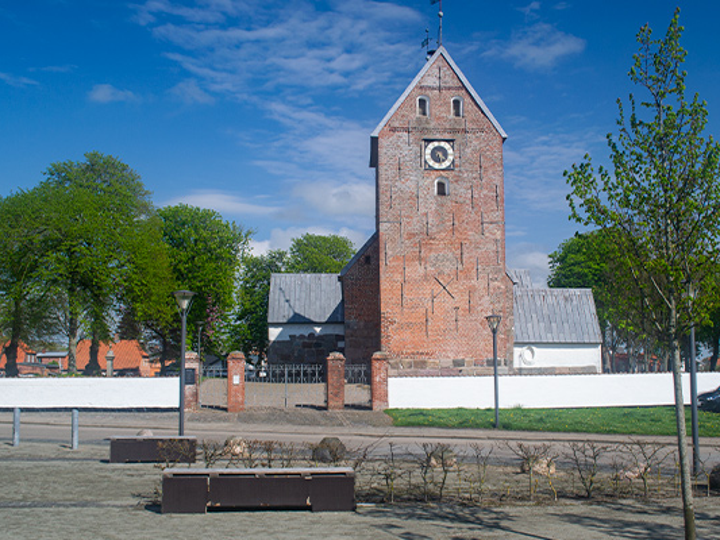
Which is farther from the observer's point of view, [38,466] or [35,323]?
[35,323]

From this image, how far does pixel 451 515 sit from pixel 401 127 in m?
24.9

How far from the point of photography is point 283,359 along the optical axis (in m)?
38.1

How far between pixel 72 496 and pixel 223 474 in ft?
8.68

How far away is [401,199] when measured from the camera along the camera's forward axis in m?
32.1

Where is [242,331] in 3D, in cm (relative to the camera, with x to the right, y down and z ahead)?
(-902, 471, 5189)

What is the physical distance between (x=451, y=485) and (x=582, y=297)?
1195 inches

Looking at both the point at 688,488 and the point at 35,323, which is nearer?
the point at 688,488

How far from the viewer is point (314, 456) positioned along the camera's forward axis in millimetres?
13205

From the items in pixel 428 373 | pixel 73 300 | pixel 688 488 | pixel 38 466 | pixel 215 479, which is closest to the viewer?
pixel 688 488

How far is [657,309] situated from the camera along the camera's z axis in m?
8.57

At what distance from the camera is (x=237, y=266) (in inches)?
2116

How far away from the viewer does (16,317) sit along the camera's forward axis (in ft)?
125

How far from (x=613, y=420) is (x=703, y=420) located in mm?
2953

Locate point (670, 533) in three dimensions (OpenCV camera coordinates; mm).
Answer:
(3906, 3321, 8599)

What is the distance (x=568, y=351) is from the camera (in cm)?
3736

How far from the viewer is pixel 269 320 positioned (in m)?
39.1

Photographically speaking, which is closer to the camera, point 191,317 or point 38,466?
point 38,466

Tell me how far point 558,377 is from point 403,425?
834cm

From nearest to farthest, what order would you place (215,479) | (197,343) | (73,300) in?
(215,479) < (73,300) < (197,343)

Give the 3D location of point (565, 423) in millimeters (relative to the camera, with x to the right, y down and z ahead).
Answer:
(6726, 5025, 22352)

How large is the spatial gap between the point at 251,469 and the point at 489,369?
22780mm

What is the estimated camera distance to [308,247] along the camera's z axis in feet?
229
